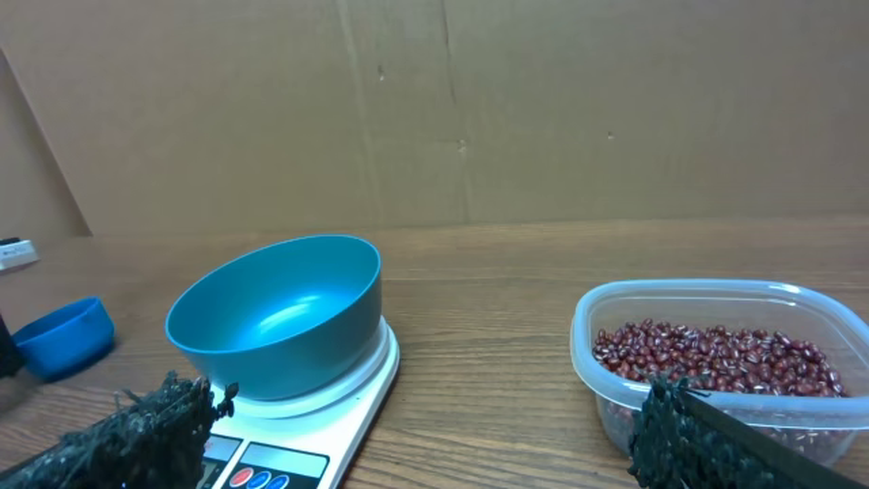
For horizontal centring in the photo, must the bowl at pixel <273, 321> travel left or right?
right
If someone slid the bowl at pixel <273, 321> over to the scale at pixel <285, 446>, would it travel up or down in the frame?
down
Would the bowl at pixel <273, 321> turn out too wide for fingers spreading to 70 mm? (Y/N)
Y
